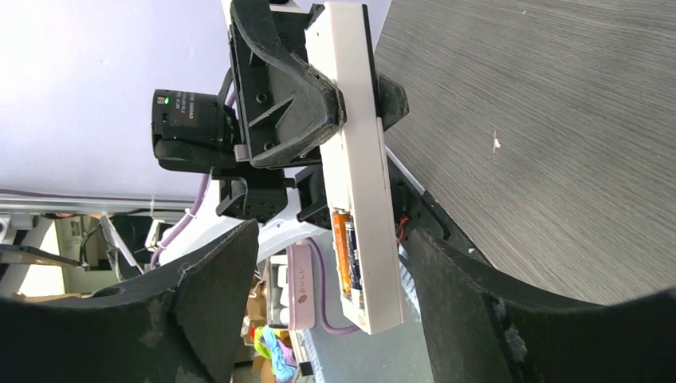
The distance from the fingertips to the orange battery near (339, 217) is 1.6 centimetres.
